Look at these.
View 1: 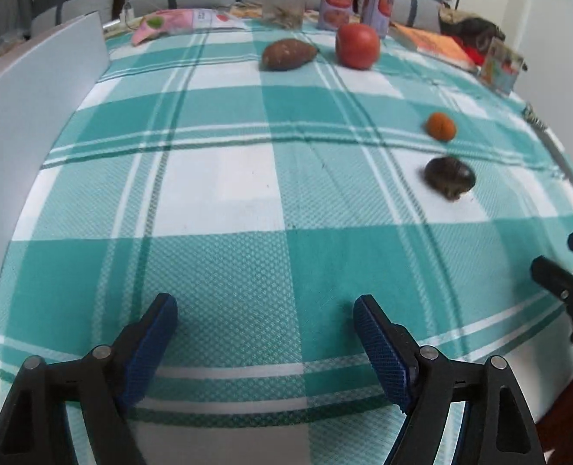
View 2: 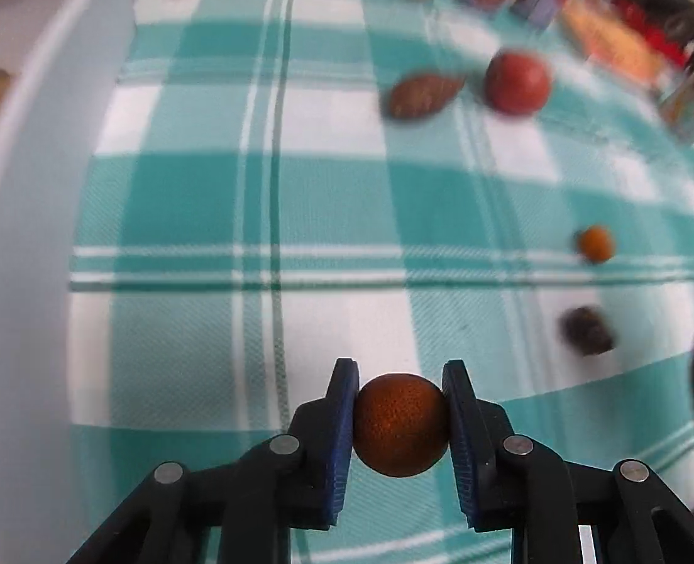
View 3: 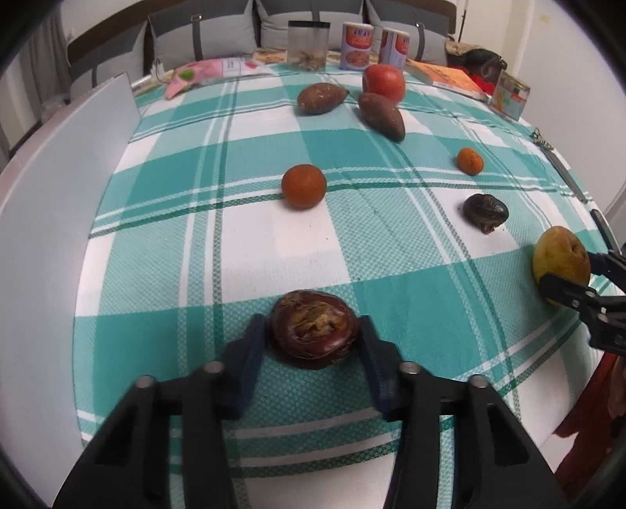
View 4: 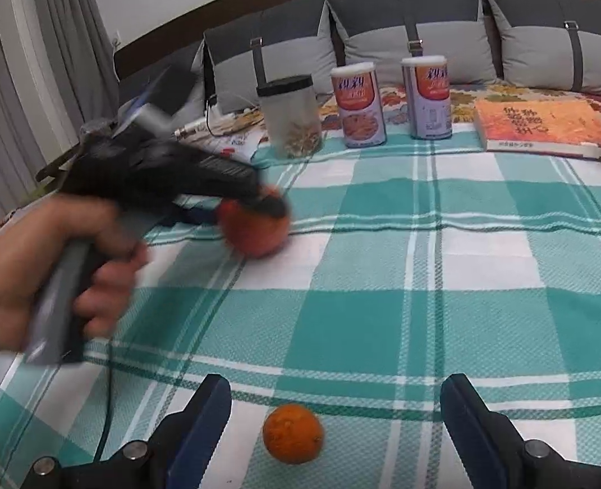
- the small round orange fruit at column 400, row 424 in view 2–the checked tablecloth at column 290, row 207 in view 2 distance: 177 millimeters
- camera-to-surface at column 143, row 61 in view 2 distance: 267 millimeters
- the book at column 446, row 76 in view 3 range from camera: 413 millimeters
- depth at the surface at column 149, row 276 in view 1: 125 millimeters
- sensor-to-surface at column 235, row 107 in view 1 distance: 217 millimeters
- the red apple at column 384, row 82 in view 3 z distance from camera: 246 millimeters
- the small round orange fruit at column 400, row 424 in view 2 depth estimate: 98 millimeters
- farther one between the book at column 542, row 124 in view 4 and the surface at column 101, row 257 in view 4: the book at column 542, row 124 in view 4
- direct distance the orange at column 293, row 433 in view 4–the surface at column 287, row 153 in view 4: 441 millimeters
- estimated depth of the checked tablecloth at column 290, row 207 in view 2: 245 millimeters
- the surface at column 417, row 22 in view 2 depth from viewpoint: 363 millimeters
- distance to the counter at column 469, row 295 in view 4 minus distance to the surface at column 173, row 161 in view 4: 33 millimeters
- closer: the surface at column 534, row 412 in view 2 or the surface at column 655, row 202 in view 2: the surface at column 534, row 412 in view 2
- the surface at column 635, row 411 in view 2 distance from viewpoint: 240 millimeters
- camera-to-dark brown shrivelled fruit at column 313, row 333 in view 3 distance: 105 millimeters
